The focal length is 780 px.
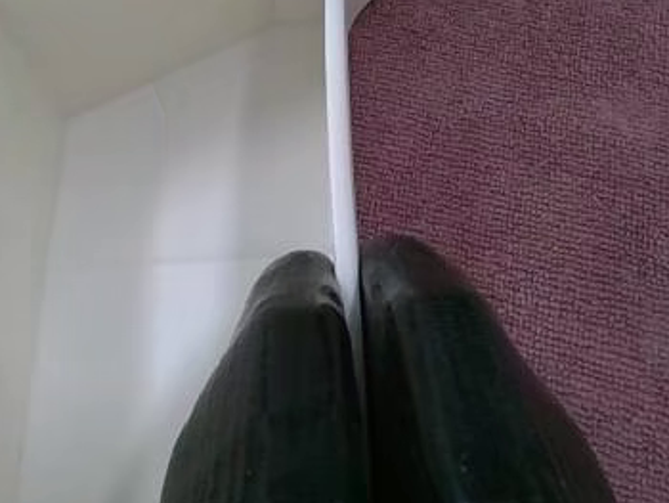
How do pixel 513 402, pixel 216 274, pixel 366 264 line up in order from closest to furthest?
pixel 513 402
pixel 366 264
pixel 216 274

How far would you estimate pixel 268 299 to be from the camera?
0.076 m

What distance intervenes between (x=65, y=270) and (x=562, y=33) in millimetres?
92

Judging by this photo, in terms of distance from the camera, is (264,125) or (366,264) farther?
(264,125)

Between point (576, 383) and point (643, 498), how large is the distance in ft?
0.047

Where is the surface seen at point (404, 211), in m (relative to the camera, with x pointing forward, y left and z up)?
(0.112, -0.010, 0.006)

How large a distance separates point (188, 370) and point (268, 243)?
0.078 feet

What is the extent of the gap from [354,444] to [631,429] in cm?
5.0

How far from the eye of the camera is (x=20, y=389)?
11.7 cm

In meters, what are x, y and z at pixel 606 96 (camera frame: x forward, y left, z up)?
(0.124, -0.043, 0.024)

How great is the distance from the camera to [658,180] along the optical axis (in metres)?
0.117

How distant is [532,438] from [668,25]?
0.306 ft

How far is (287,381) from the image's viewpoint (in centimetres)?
6.3

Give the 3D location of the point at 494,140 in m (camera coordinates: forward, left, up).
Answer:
(0.121, -0.024, 0.017)

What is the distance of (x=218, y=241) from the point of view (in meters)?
0.129

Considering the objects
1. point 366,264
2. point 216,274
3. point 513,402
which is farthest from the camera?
point 216,274

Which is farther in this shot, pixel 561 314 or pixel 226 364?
pixel 561 314

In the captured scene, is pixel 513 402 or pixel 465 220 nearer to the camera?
pixel 513 402

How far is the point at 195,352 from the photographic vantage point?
12.1cm

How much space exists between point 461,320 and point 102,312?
2.87 inches

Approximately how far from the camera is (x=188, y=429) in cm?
6.5

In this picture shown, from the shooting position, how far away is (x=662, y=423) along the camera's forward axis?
10.0cm

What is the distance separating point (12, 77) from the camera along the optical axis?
125 mm
